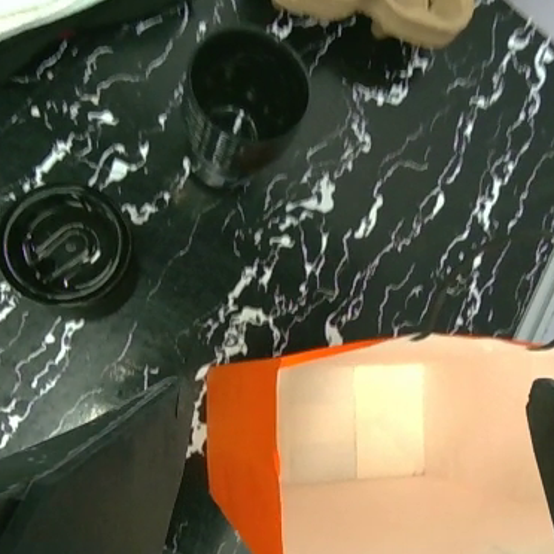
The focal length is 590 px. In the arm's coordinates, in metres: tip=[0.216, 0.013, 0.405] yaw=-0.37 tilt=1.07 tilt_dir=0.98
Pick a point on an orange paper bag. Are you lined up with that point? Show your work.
Orange paper bag: pixel (374, 468)
Going straight down, the gripper lands at: (189, 398)
Offset right in the picture ≈ 0.176 m
Offset up in the picture ≈ -0.066 m
Picture right, in the arm's axes = (cos(yaw), sin(yaw)) = (cos(-0.37), sin(-0.37)) = (0.932, -0.362)
Picture up, in the arm's axes = (-sin(yaw), cos(yaw)) = (0.362, 0.932)
Move = offset right × picture right + offset up × picture up = 0.176 × (0.932, -0.362) + (-0.066) × (0.362, 0.932) = (0.140, -0.125) m
Target = tip + move = (0.216, 0.013) + (0.140, -0.125) = (0.356, -0.112) m
Distance to move = √(0.140² + (-0.125)²) = 0.188 m
Lined up (within 0.02 m)? 0.188 ≥ 0.02, so no
